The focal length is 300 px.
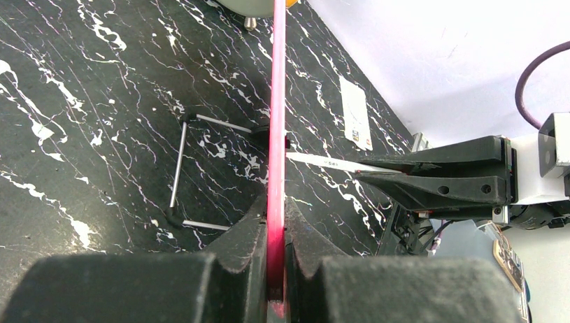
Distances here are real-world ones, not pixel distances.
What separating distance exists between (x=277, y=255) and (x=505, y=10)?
0.78 m

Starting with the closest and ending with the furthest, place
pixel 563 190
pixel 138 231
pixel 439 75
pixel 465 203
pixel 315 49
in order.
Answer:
pixel 563 190
pixel 465 203
pixel 138 231
pixel 315 49
pixel 439 75

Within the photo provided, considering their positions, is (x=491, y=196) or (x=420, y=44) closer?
(x=491, y=196)

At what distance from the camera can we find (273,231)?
105mm

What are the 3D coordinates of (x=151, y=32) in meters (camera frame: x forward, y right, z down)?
(0.426, -0.190, -0.183)

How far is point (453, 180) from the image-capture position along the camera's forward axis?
0.900 feet

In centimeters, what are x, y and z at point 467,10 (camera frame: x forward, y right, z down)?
(65.5, 39.4, -32.6)

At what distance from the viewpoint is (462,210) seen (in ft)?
0.97

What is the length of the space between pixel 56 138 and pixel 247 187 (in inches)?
8.91

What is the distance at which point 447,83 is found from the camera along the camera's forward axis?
0.75 meters

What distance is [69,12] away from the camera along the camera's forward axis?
0.36 m

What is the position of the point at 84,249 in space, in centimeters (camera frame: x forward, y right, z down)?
(27.8, -18.9, 8.4)

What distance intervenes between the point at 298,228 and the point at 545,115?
33.66 inches

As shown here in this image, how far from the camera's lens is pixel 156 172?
13.80 inches

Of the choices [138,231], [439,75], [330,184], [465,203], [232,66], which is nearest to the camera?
[465,203]

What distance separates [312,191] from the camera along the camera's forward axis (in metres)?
0.50

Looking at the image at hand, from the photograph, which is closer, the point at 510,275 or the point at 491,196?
the point at 491,196

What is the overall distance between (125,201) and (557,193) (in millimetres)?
391

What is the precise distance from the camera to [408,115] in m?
0.84

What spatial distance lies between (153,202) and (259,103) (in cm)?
24.7

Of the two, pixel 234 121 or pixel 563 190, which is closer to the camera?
pixel 563 190

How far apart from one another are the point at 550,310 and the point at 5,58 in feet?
5.01

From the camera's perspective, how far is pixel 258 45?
1.863 ft
